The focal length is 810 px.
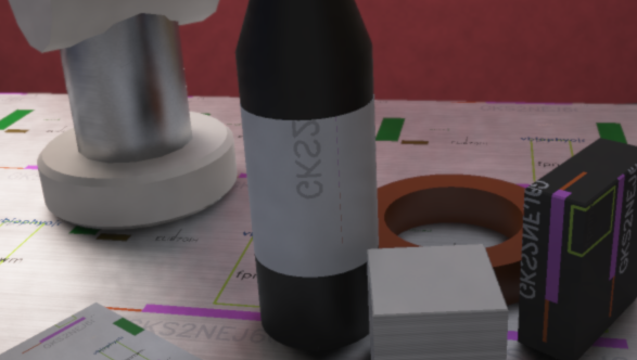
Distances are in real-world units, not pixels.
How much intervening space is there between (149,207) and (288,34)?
0.690 feet

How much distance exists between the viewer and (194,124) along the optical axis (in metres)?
0.568

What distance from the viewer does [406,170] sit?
56.1cm

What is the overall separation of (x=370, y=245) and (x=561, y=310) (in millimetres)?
89

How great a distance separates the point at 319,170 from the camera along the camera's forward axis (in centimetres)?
34.2

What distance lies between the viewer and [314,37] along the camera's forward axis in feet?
1.057

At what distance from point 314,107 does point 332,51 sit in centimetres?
2.4

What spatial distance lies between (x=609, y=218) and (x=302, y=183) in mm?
134

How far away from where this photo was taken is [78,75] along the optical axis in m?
0.493

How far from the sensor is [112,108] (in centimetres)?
49.6

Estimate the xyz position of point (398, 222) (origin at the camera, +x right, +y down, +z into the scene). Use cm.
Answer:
(4.7, 2.5, 47.4)

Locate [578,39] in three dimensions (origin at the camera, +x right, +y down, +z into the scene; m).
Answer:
(0.895, -0.483, 2.741)

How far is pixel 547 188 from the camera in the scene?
0.341 metres

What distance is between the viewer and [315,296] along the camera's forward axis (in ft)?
1.207
